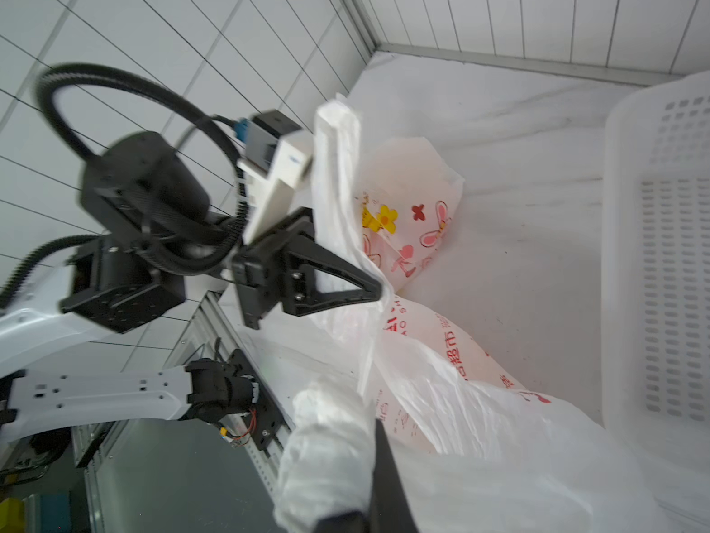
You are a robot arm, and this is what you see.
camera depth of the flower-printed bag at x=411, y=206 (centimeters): 42.6
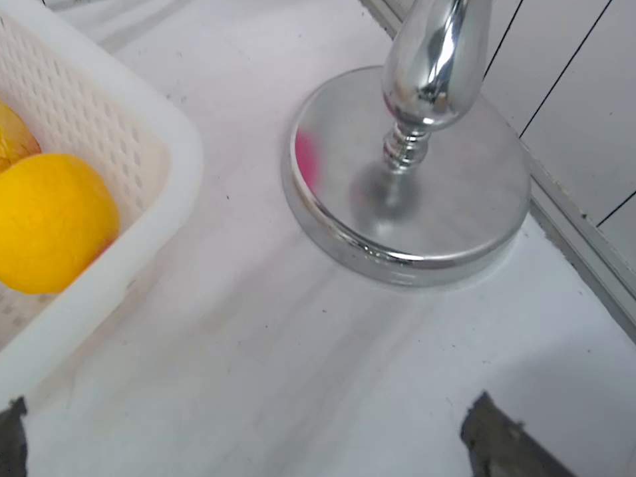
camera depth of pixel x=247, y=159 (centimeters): 28.7
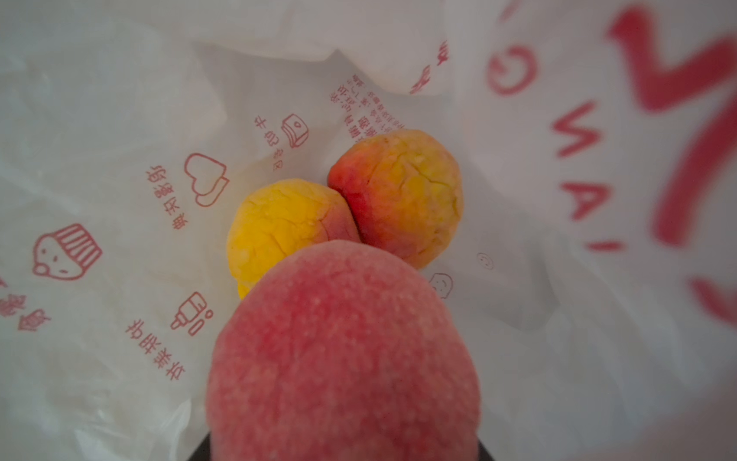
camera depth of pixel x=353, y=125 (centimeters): 17.3
